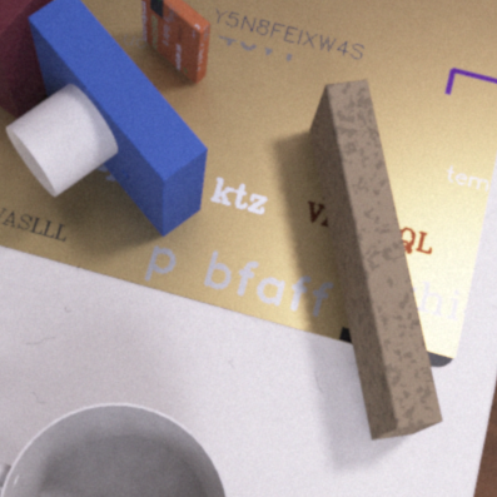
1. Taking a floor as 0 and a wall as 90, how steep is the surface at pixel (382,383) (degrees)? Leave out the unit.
89
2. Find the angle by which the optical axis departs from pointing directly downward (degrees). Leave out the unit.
18
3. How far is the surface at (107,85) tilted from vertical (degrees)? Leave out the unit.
90
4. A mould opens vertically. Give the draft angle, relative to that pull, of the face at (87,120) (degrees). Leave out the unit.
70
